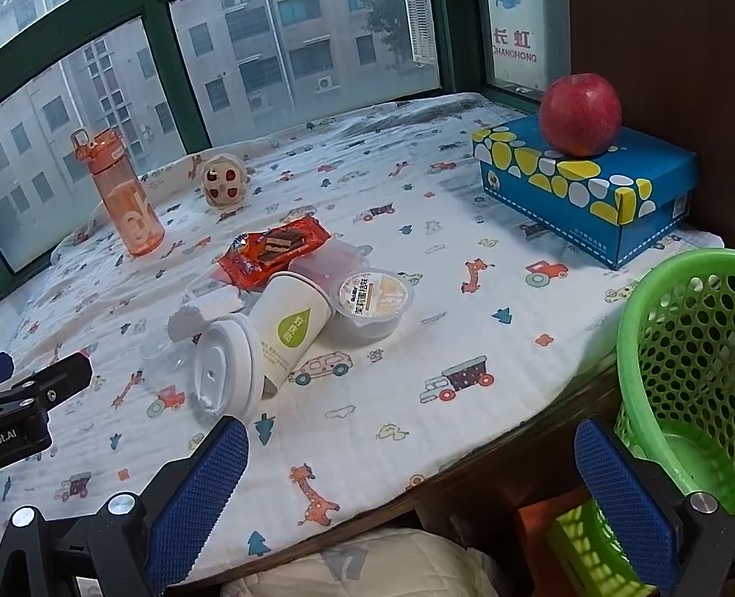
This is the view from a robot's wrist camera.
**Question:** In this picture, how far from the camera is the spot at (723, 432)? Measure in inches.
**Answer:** 12.2 in.

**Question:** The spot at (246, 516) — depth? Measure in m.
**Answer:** 0.243 m.

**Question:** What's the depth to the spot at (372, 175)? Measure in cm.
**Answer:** 60.5 cm.

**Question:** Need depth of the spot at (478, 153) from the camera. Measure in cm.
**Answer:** 45.1 cm.

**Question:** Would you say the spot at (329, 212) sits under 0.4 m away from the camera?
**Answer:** No.

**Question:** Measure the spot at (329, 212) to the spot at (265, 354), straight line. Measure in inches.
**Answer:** 11.4 in.

